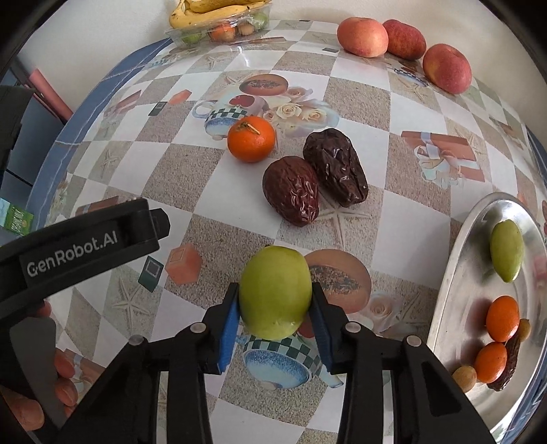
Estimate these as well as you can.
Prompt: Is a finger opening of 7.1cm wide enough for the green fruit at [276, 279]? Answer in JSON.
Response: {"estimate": true}

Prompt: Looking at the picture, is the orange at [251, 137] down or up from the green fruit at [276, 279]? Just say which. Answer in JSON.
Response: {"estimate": "up"}

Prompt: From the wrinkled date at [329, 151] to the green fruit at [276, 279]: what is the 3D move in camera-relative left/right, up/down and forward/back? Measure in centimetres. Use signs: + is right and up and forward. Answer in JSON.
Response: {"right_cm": -3.3, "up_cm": -7.2, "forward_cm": -2.2}

